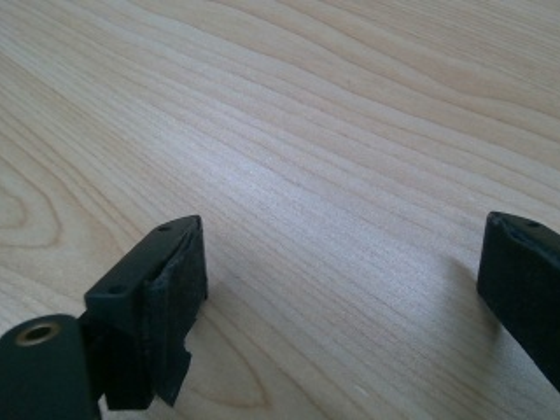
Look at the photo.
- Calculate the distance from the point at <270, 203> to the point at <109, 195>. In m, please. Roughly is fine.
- 0.05m
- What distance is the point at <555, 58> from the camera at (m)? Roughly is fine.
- 0.14m or so.
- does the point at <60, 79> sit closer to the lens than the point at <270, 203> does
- no
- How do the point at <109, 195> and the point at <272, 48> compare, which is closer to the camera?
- The point at <109, 195> is closest.
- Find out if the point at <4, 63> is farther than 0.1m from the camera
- yes
